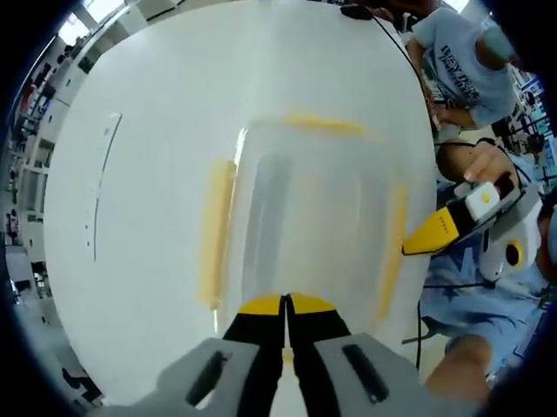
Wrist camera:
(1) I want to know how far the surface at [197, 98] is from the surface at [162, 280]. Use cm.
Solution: 26.8 centimeters
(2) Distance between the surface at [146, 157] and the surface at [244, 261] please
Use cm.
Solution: 21.2 centimeters
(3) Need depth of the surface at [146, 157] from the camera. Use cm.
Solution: 21.4 centimeters
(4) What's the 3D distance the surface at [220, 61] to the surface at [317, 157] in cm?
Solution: 24.1 centimeters
